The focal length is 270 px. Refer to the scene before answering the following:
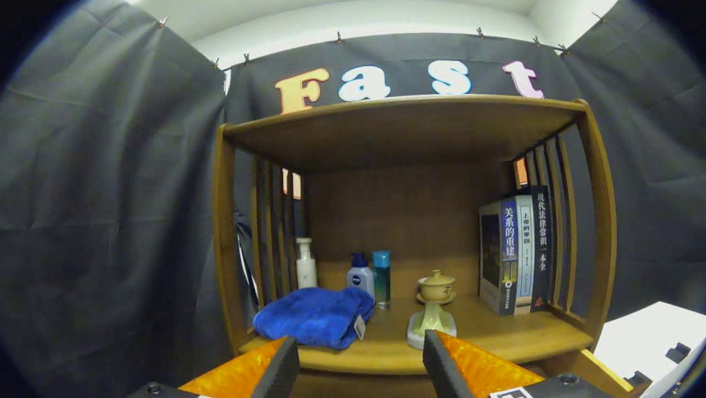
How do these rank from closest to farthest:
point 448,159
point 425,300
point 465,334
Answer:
point 465,334 → point 425,300 → point 448,159

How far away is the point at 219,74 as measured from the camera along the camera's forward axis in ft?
4.372

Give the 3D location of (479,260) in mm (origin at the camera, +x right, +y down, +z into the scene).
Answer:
(325, 174, 621)

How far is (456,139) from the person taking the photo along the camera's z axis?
18.75 inches

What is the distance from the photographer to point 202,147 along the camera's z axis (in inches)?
44.97

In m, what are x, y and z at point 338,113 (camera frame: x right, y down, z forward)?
(-0.021, -0.140, 0.365)

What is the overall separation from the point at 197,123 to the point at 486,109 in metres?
1.255

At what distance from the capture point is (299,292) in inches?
18.81

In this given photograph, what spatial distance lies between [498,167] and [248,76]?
1.451m

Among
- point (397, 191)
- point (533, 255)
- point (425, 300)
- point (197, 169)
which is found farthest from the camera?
point (197, 169)

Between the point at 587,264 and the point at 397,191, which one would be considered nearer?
the point at 397,191

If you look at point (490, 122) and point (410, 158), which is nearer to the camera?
point (490, 122)

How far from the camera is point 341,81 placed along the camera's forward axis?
4.002 feet

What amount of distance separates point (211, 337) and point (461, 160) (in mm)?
1268

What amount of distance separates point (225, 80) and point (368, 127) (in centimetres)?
146.4

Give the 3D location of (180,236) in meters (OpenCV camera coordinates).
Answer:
(-0.715, 0.155, 0.941)

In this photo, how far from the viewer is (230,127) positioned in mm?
397

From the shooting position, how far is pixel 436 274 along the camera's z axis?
22.48 inches

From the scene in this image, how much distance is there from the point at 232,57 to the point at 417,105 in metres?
1.797

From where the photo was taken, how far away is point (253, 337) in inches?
15.07

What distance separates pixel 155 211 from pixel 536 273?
3.813ft

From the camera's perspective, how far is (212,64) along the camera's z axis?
1268 mm

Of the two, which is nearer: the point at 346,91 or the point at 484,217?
the point at 484,217
